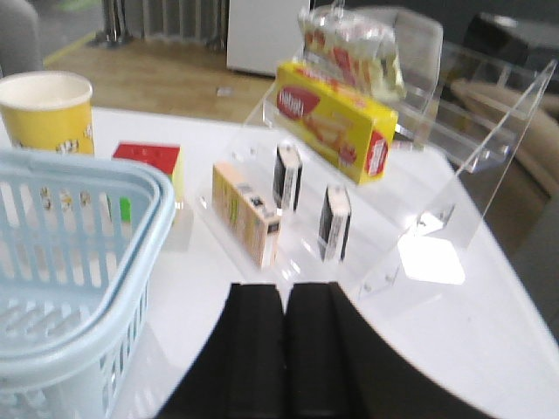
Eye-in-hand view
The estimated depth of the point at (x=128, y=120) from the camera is 88.3 centimetres.
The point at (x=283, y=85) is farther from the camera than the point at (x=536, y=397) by 10.5 centimetres.
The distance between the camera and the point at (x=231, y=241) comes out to 61.2 centimetres.
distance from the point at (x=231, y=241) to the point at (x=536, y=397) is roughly 40.5 centimetres
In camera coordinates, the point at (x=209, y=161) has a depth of 78.4 centimetres.
